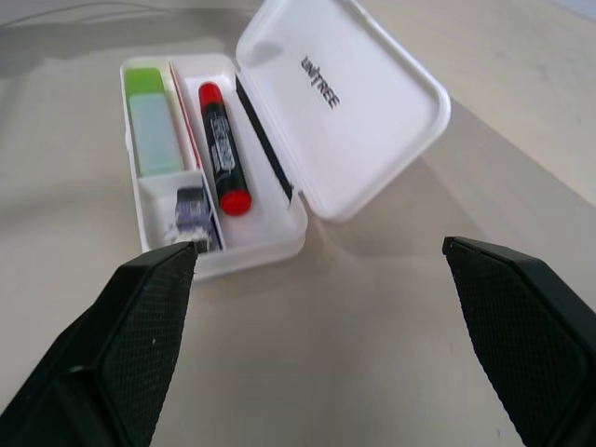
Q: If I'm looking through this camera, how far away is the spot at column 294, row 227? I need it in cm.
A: 21.3 centimeters
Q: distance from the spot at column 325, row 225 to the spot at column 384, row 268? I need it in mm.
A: 43 millimeters
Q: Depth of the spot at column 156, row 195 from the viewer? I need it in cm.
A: 22.0 centimeters
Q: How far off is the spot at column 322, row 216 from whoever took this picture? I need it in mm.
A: 204 millimeters
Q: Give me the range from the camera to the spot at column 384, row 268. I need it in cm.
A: 20.6 centimeters
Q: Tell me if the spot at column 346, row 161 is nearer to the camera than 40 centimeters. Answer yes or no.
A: yes
